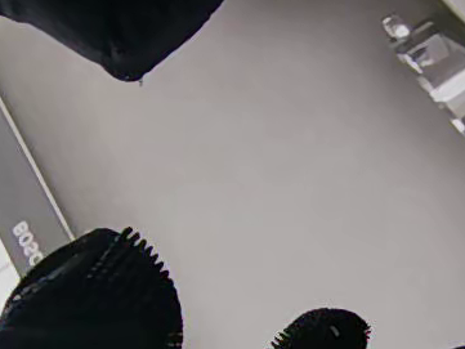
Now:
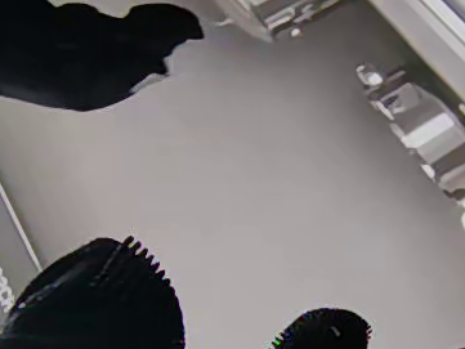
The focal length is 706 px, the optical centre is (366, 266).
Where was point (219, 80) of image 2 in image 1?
[245, 41]
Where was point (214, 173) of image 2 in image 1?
[240, 133]
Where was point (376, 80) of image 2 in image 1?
[403, 32]
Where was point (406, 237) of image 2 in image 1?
[436, 194]
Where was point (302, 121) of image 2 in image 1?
[327, 78]
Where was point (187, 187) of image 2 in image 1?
[213, 148]
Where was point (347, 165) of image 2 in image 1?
[374, 122]
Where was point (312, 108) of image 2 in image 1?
[337, 64]
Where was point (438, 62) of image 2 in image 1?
out of view
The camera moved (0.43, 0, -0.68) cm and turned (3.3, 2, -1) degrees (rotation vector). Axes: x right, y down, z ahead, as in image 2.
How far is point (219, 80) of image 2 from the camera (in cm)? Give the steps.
Same point in image 1: (245, 41)
Lens distortion: small
Without the rotation = (245, 41) rotated by (-3.3, -2, 1) degrees = (225, 81)
Parallax in x = 225 − 219 = 6 px, too small to triangulate
Depth ≈ 58.5 cm
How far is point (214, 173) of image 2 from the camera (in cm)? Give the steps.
Same point in image 1: (240, 133)
Lens distortion: small
Without the rotation = (240, 133) rotated by (-3.3, -2, 1) degrees = (218, 172)
Parallax in x = 218 − 214 = 4 px, too small to triangulate
Depth ≈ 55.2 cm
